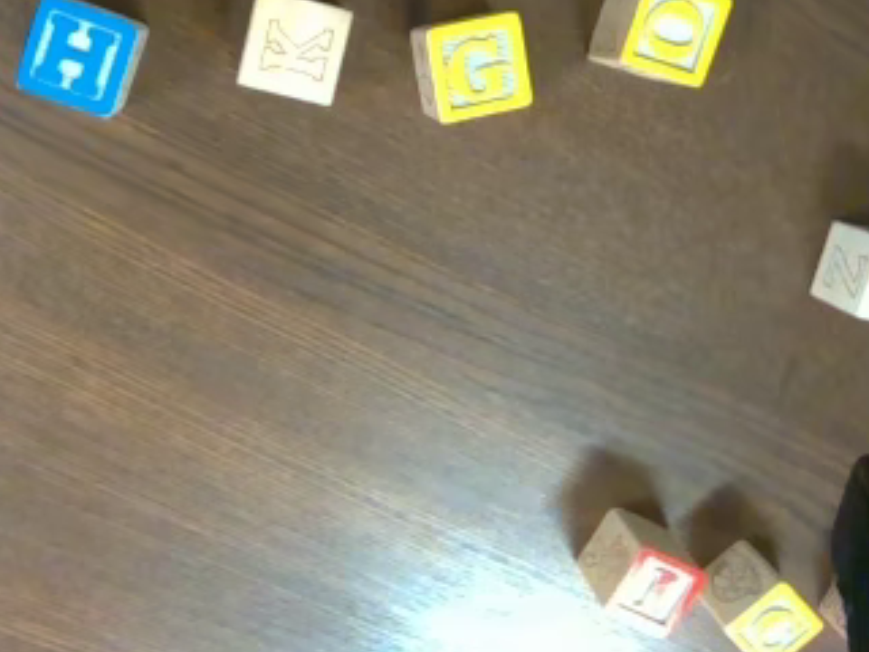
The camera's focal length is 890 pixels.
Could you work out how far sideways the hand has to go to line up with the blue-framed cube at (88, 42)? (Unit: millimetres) left: 78
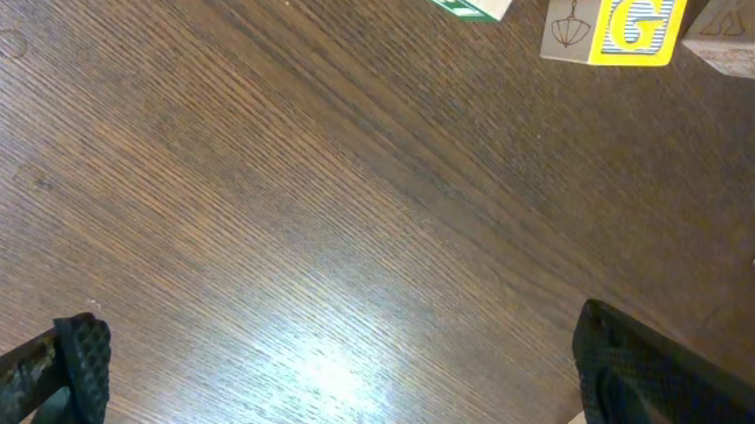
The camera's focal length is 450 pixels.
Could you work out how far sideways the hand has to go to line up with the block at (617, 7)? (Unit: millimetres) right: 96
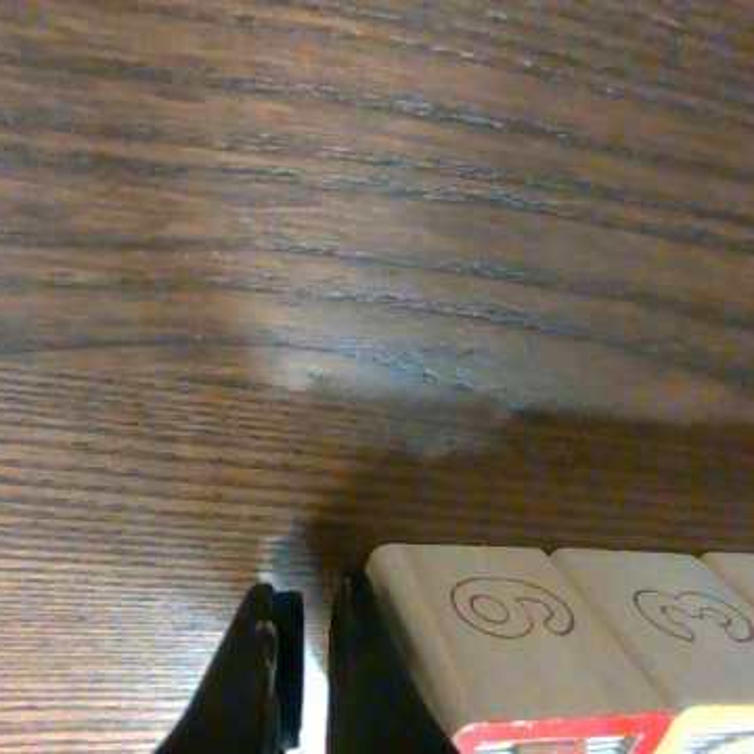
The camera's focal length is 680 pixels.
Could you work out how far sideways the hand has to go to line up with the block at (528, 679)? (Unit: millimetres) right: 30
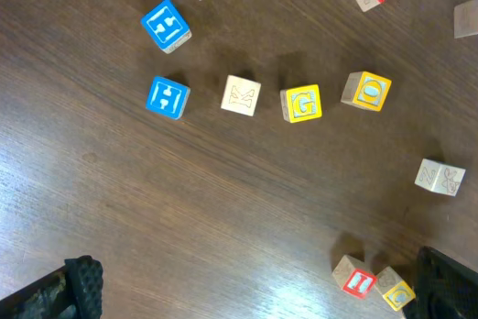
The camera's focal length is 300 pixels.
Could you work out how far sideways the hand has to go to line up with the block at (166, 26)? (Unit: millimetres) left: 70
